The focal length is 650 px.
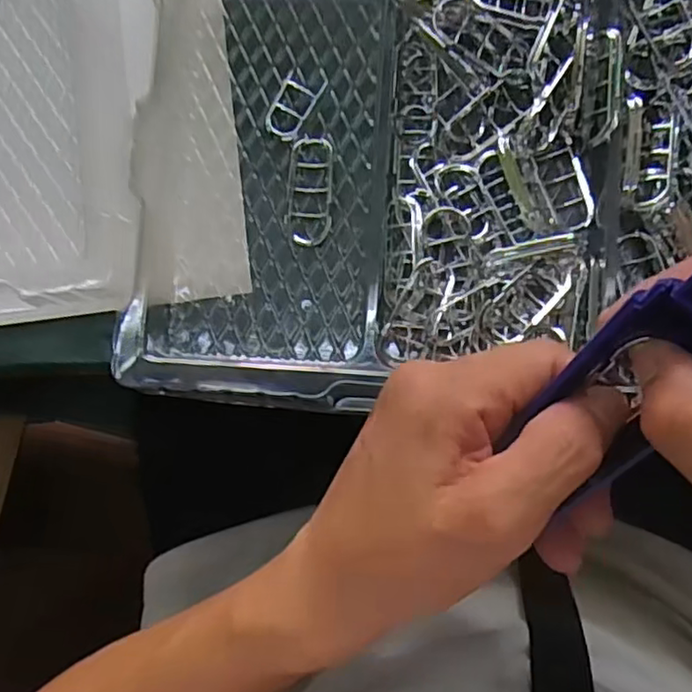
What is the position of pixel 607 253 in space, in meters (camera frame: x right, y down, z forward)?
(0.116, -0.041, 0.287)

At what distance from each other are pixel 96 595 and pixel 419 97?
563mm

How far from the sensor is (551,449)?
0.206 meters

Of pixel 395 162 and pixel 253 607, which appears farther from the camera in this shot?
pixel 395 162

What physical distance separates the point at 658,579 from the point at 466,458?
0.261 metres

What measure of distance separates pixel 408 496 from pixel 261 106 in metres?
0.216

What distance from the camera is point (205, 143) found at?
0.328 m

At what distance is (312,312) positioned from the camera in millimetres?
319

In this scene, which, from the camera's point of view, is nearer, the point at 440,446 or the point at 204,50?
the point at 440,446

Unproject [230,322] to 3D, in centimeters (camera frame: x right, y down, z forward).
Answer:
(-5.7, -1.2, 32.1)

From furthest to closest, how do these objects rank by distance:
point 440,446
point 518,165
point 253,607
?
1. point 518,165
2. point 253,607
3. point 440,446

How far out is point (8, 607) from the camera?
0.493 m

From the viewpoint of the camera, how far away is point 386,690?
285 mm

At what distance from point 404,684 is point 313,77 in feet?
0.952

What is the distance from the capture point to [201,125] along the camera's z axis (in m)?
0.329

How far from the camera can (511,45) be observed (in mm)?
312

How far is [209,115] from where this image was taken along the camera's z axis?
33.0 cm

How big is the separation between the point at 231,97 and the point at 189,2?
5.5 centimetres

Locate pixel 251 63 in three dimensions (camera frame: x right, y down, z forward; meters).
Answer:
(-0.048, -0.144, 0.330)

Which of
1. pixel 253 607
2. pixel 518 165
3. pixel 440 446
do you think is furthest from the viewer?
pixel 518 165

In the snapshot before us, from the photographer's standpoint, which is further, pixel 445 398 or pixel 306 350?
pixel 306 350

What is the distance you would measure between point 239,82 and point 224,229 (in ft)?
0.251

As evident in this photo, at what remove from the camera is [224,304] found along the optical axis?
32.3 centimetres
